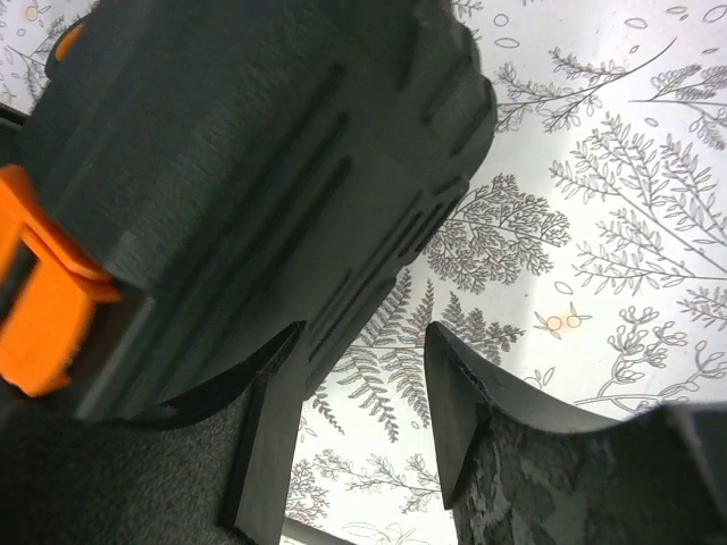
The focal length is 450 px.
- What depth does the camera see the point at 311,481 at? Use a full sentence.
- Along the camera's viewing axis, the point at 311,481 is 25.2 cm out.
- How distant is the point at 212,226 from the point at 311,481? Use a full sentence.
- The point at 212,226 lies at a distance from the point at 311,481 of about 19.5 cm.
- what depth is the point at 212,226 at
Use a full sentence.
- In camera coordinates, the point at 212,226 has a depth of 10.5 cm.
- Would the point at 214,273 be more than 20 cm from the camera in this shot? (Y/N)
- N.
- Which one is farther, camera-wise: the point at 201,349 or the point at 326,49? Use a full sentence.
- Of the two, the point at 201,349 and the point at 326,49, the farther is the point at 201,349.
